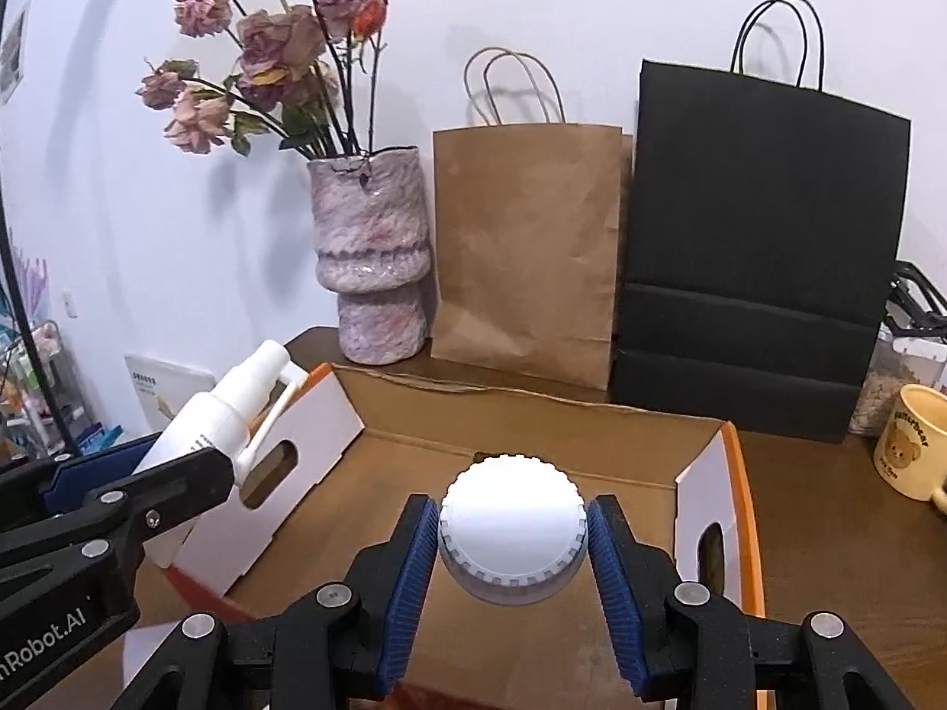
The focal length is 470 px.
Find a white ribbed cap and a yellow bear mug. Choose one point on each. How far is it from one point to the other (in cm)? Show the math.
White ribbed cap: at (513, 521), depth ≈ 11.2 cm
Yellow bear mug: at (911, 459), depth ≈ 30.3 cm
Gap in the image plane ≈ 36.0 cm
Depth gap = 30.3 − 11.2 = 19.1 cm
Total distance = √(gap in the image plane² + depth gap²) = √(36.0² + 19.1²) = 40.8 cm
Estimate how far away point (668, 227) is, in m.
0.363
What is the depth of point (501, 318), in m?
0.492
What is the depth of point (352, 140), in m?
0.387
